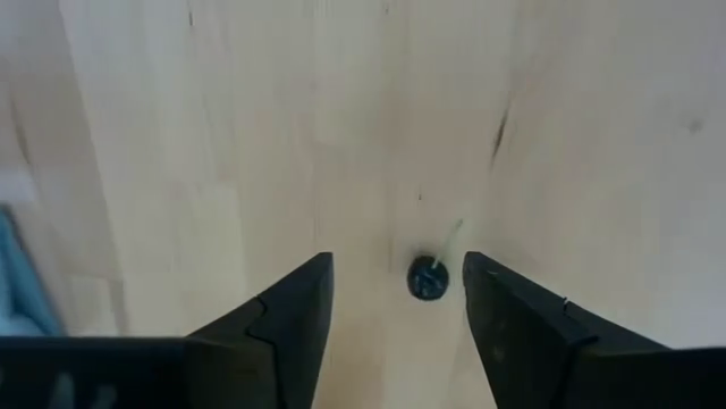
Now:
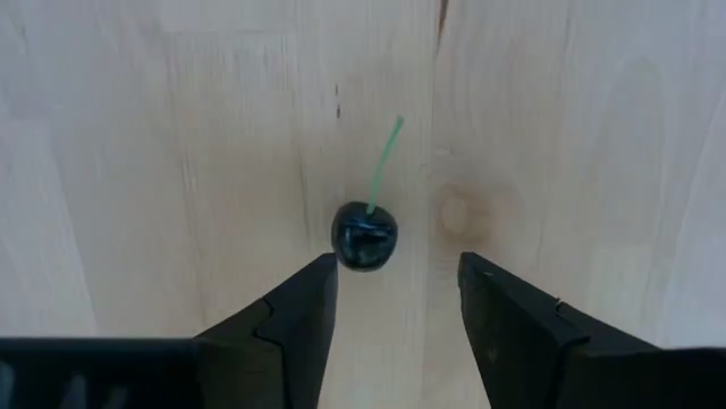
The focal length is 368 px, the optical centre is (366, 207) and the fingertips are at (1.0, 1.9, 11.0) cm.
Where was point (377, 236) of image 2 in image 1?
[436, 282]
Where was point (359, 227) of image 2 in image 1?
[425, 276]
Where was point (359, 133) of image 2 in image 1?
[433, 216]
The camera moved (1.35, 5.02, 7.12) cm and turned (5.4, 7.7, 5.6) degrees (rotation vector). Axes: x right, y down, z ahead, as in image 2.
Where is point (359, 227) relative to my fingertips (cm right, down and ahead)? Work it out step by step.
Same point in image 1: (425, 276)
Lens distortion: small
Corrected for the turn = (425, 276) rotated by (-5.4, -7.7, -5.6) degrees = (384, 308)
Parallax in y = 308 - 227 = 81 px
Pixels from centre = 308 - 207 = 101 px
Depth = (focal length * move down - pixels from centre * move ahead) / parallax = (368 * 5.02 - 101 * 7.12) / 81 = (1847.36 - 719.12) / 81 = 1128.24 / 81 = 13.9 cm
Right of the camera = (x - centre x) * depth / focal length = (359 - 366) * 13.9 / 368 = -0.3 cm
Down from the camera = (y - centre y) * depth / focal length = (227 - 207) * 13.9 / 368 = 0.8 cm
From the fingertips = (right, down, depth) - fingertips = (-0.3, 0.8, 13.9) - (1.0, 1.9, 11.0) = (-1.3, -1.1, 2.9) cm
Would the fingertips close on that exact spot? no
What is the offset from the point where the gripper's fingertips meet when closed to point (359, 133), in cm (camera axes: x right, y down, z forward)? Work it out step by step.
Same point in image 1: (433, 216)
Lens distortion: small
Corrected for the turn = (433, 216) rotated by (-5.4, -7.7, -5.6) degrees = (385, 246)
Parallax in y = 246 - 133 = 113 px
Pixels from centre = 246 - 207 = 39 px
Depth = (focal length * move down - pixels from centre * move ahead) / parallax = (368 * 5.02 - 39 * 7.12) / 113 = (1847.36 - 277.68) / 113 = 1569.68 / 113 = 13.9 cm
Right of the camera = (x - centre x) * depth / focal length = (359 - 366) * 13.9 / 368 = -0.3 cm
Down from the camera = (y - centre y) * depth / focal length = (133 - 207) * 13.9 / 368 = -2.8 cm
From the fingertips = (right, down, depth) - fingertips = (-0.3, -2.8, 13.9) - (1.0, 1.9, 11.0) = (-1.3, -4.7, 2.9) cm
Would the fingertips close on that exact spot? no
